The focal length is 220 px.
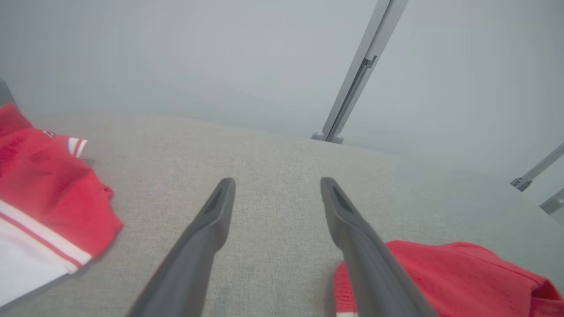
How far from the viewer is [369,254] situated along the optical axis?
6.6 centimetres

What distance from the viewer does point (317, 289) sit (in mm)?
202

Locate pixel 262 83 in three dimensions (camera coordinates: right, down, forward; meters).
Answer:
(-0.057, -0.240, 0.614)

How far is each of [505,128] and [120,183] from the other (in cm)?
117.7

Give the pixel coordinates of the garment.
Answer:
(463, 277)

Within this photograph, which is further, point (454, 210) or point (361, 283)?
point (454, 210)

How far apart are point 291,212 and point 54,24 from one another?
2.313 ft

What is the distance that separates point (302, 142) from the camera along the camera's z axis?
0.408 metres

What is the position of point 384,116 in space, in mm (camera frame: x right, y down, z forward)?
(342, -174, 726)

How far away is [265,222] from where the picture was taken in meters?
0.244

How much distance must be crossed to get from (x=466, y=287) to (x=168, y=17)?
2.292 feet

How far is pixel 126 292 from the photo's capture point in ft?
0.538

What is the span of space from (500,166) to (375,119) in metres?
0.697

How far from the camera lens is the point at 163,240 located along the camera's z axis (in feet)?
0.656

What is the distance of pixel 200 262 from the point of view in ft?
0.220

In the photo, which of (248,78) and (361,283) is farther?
(248,78)

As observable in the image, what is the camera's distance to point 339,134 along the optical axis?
764 millimetres

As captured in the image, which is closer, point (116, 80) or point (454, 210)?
point (454, 210)
